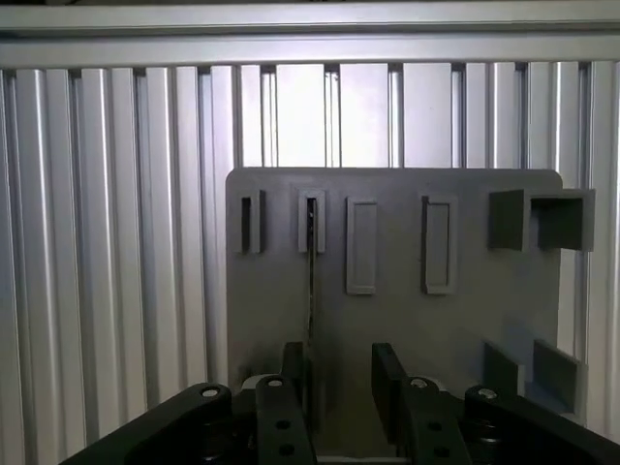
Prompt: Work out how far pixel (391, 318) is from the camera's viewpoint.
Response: Approx. 235 millimeters

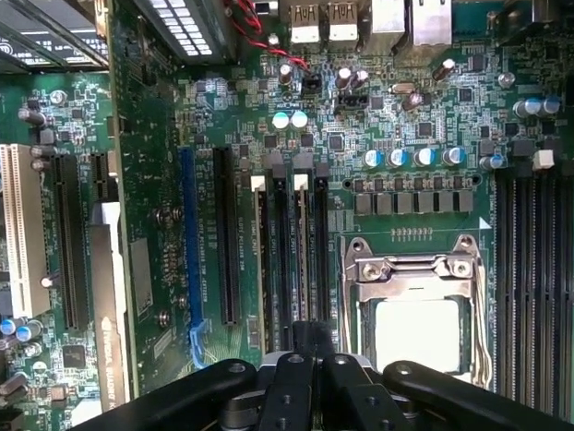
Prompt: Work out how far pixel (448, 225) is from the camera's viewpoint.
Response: Approx. 188 millimeters

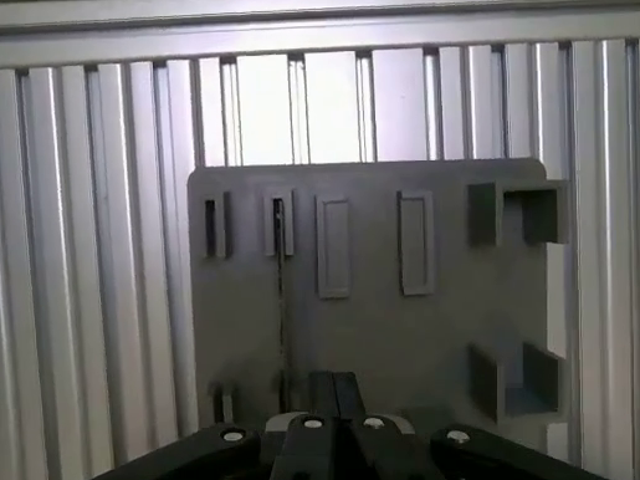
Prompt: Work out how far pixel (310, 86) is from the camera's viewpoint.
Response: Approx. 284 millimeters

